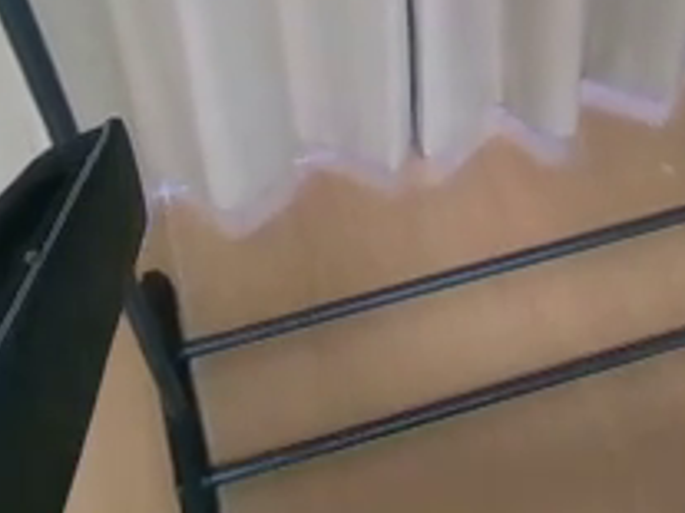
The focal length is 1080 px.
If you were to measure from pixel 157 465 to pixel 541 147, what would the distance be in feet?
2.076

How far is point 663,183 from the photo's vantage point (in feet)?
4.507

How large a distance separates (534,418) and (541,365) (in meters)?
0.069

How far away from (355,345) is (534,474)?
25.9 centimetres

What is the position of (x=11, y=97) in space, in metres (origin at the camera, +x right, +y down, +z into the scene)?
(-0.360, -0.177, 1.228)

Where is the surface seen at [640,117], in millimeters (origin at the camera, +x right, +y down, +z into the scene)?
(408, -192, 1446)

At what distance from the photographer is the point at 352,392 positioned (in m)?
1.245

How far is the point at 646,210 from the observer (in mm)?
1350

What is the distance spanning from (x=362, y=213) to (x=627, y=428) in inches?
17.16

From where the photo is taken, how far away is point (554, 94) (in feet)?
4.394

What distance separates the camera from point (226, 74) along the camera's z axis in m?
1.223

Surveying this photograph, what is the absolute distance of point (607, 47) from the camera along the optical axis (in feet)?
4.548

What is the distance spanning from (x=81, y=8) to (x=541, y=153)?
0.612 meters

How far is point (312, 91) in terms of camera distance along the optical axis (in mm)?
1336

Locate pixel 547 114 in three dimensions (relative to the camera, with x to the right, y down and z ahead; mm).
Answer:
(265, -185, 1373)

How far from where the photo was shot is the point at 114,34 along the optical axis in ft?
3.970

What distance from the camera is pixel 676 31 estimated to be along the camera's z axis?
131.2cm

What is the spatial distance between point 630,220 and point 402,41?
1.239 ft
